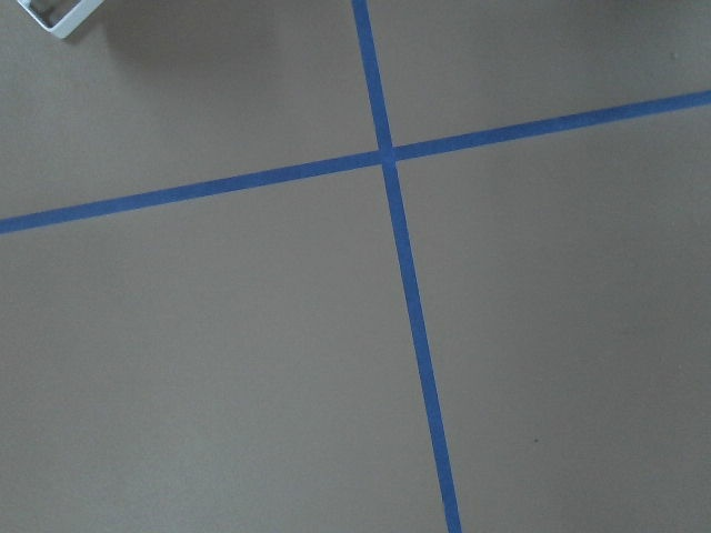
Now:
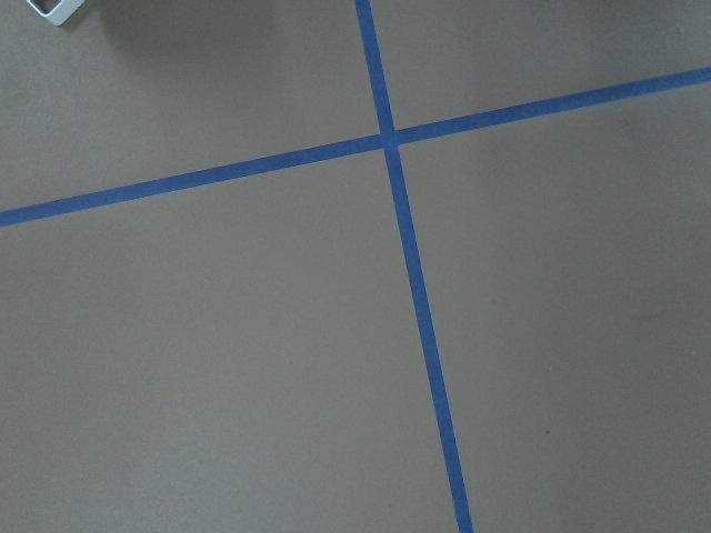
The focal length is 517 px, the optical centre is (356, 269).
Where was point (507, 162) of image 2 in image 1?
[501, 180]
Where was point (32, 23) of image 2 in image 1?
[37, 37]
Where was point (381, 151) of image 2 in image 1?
[379, 167]
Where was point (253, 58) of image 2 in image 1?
[255, 73]
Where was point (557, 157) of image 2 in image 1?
[550, 176]
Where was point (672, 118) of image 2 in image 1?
[663, 140]
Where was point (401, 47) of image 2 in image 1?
[400, 65]
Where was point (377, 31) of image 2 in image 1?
[377, 49]
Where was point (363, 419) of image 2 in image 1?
[357, 427]
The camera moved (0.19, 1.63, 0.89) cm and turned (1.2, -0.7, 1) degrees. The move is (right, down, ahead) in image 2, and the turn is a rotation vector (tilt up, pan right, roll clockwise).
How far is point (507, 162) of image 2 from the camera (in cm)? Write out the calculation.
Same point in image 1: (501, 180)
Lens distortion: small
With the camera's turn undone = (501, 180) rotated by (-1.2, 0.7, -1) degrees = (506, 188)
Parallax in y = 188 - 162 = 26 px
Pixels from centre = 188 - 269 = -81 px
Depth = (focal length · move down - pixels from centre · move ahead) / parallax = (517 · 1.63 - (-81) · 0.89) / 26 = (842.71 - (-72.09)) / 26 = 914.8 / 26 = 35.2 cm
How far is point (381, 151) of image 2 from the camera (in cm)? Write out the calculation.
Same point in image 1: (379, 167)
Lens distortion: small
With the camera's turn undone = (379, 167) rotated by (-1.2, 0.7, -1) degrees = (384, 178)
Parallax in y = 178 - 151 = 27 px
Pixels from centre = 178 - 269 = -91 px
Depth = (focal length · move down - pixels from centre · move ahead) / parallax = (517 · 1.63 - (-91) · 0.89) / 27 = (842.71 - (-80.99)) / 27 = 923.7 / 27 = 34.2 cm
